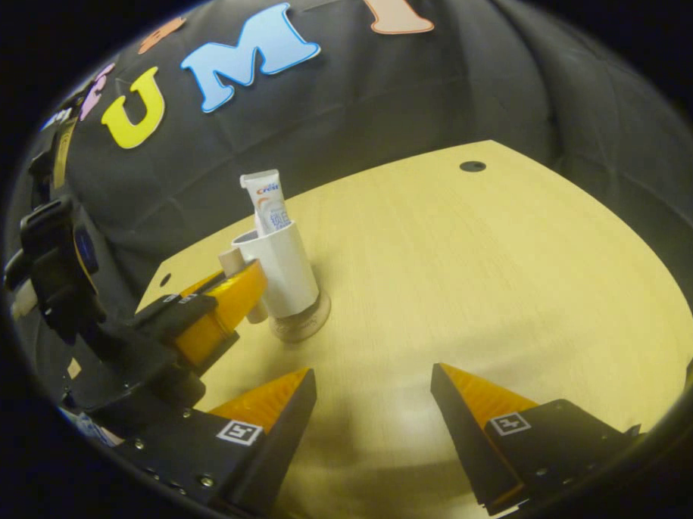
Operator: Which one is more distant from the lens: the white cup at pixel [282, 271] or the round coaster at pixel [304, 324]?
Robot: The round coaster
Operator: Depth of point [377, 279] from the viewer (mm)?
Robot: Approximately 306 mm
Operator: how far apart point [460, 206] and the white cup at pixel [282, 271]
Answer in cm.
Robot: Approximately 29.3 cm
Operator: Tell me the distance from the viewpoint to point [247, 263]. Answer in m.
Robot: Approximately 0.222 m
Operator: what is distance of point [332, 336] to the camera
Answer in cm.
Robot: Approximately 26.7 cm
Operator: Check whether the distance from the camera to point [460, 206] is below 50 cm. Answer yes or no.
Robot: Yes
